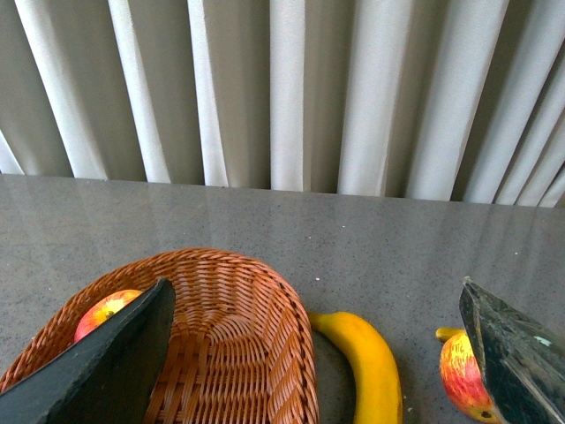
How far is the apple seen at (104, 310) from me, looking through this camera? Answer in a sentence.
The depth at the apple seen at (104, 310) is 30.7 cm.
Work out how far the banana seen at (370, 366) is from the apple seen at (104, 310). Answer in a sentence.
The segment joining the banana seen at (370, 366) and the apple seen at (104, 310) has a length of 24.3 cm.
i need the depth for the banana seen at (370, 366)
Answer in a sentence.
The depth at the banana seen at (370, 366) is 32.1 cm.
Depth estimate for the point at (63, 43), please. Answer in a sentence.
In this image, the depth of the point at (63, 43) is roughly 56.3 cm.
